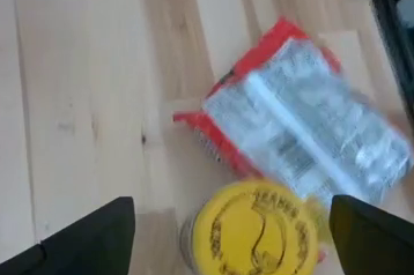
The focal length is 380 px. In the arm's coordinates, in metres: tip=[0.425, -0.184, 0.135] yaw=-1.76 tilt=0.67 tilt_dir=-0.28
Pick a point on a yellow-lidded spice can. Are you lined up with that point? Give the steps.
Yellow-lidded spice can: at (257, 243)
Going straight down, the gripper lands at: (225, 226)
Gap right in the picture ≈ 0.012 m
Gap up in the picture ≈ -0.007 m
Picture right, in the arm's axes = (cos(yaw), sin(yaw)) = (cos(-1.76), sin(-1.76)) = (-0.188, -0.982)
Picture up, in the arm's axes = (-sin(yaw), cos(yaw)) = (0.982, -0.188)
Move = gap right * picture right + gap up * picture up = 0.012 * (-0.188, -0.982) + (-0.007) * (0.982, -0.188) = (-0.009, -0.010) m
Goal = tip + move = (0.425, -0.184) + (-0.009, -0.010) = (0.416, -0.194) m
Length of the move = sqrt((-0.009)^2 + (-0.010)^2) = 0.013 m
Lined up (within 0.02 m)? 0.013 < 0.02, so yes
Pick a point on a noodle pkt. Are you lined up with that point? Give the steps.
Noodle pkt: at (309, 134)
Going straight down, the gripper lands at: (225, 226)
Gap right in the picture ≈ 0.062 m
Gap up in the picture ≈ 0.064 m
Picture right, in the arm's axes = (cos(yaw), sin(yaw)) = (cos(-1.76), sin(-1.76)) = (-0.188, -0.982)
Picture up, in the arm's axes = (-sin(yaw), cos(yaw)) = (0.982, -0.188)
Move = gap right * picture right + gap up * picture up = 0.062 * (-0.188, -0.982) + 0.064 * (0.982, -0.188) = (0.051, -0.073) m
Goal = tip + move = (0.425, -0.184) + (0.051, -0.073) = (0.476, -0.257) m
Length of the move = sqrt(0.051^2 + (-0.073)^2) = 0.089 m
Lined up (within 0.02 m)? 0.089 >= 0.02, so no
